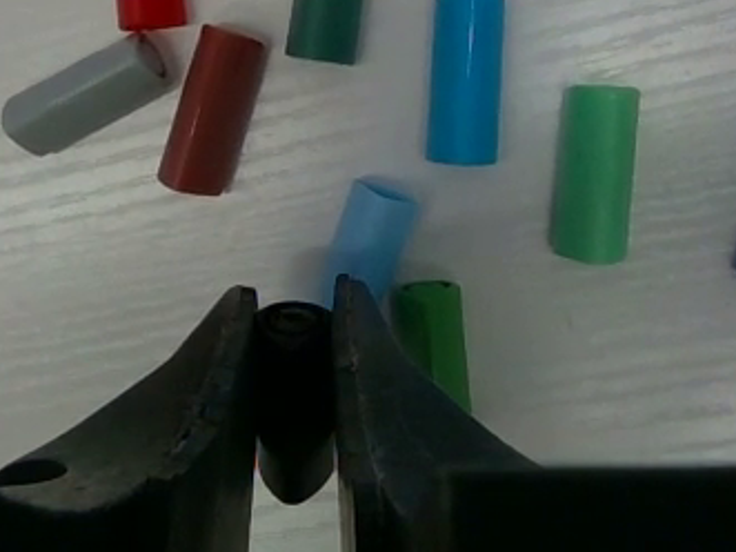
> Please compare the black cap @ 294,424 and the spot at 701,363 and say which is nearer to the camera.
black cap @ 294,424
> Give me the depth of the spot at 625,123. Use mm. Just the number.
150
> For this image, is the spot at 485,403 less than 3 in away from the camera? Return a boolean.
False
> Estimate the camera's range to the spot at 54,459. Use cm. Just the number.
7.9
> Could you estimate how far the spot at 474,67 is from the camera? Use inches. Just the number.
5.9
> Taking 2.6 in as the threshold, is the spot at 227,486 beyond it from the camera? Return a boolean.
True
